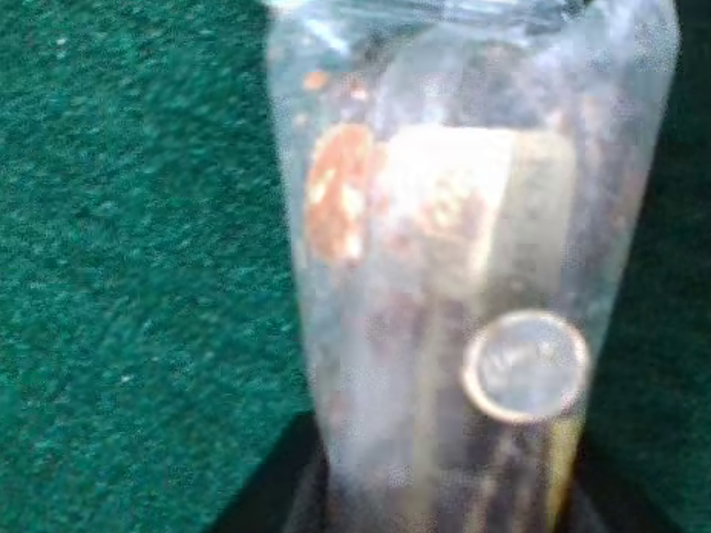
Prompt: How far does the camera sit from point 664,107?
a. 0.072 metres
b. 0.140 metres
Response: b. 0.140 metres

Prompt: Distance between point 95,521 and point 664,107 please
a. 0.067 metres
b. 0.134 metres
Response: b. 0.134 metres

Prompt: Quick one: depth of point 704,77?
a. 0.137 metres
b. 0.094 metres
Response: a. 0.137 metres

